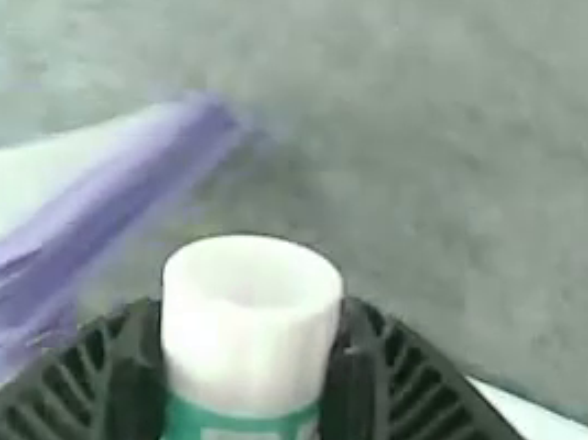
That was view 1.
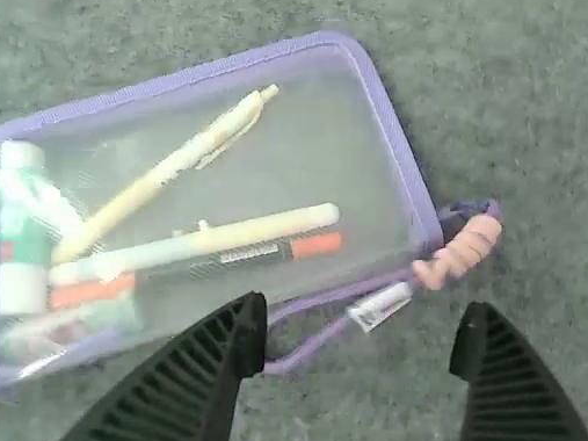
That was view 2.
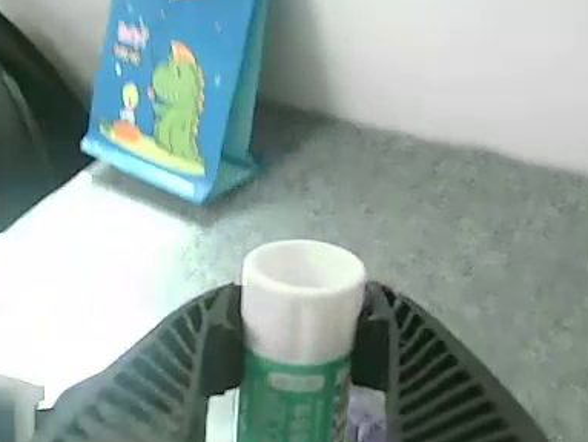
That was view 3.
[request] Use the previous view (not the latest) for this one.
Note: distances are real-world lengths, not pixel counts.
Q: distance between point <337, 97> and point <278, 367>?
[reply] Measured point to point, point <337, 97> and point <278, 367> are 5.7 inches apart.
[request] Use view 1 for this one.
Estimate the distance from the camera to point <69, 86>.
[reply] Point <69, 86> has a depth from the camera of 15.3 inches.
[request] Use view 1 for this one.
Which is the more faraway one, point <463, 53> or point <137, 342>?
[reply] Between point <463, 53> and point <137, 342>, the greater distance from the camera belongs to point <463, 53>.
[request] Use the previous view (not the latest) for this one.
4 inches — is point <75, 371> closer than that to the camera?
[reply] Nope.
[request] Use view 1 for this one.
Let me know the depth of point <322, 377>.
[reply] From where the picture was taken, point <322, 377> is about 4.9 inches away.
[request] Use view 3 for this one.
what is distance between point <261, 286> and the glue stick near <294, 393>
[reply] The straight-line distance between point <261, 286> and the glue stick near <294, 393> is 0.8 inches.
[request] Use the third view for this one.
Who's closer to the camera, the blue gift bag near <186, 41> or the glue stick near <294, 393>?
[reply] Of the blue gift bag near <186, 41> and the glue stick near <294, 393>, the shallower in depth is the glue stick.
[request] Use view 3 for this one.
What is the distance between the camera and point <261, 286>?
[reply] The distance between the camera and point <261, 286> comes out to 4.6 inches.
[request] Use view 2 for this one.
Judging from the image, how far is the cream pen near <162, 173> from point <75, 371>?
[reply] Going straight from the cream pen near <162, 173> to point <75, 371> covers 4.1 inches.
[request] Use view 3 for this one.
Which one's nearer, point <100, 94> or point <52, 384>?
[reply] In the comparison between point <100, 94> and point <52, 384>, the closer to the camera is point <52, 384>.
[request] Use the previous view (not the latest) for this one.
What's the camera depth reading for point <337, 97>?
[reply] Measured from the camera, point <337, 97> is 11.1 inches away.
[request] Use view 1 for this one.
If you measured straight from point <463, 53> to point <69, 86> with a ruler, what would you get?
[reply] The distance from point <463, 53> to point <69, 86> is 6.0 inches.
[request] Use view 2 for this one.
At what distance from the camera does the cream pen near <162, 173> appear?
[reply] The camera depth at the cream pen near <162, 173> is 10.7 inches.
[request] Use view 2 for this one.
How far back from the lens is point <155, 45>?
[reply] The distance between the lens and point <155, 45> is 11.3 inches.
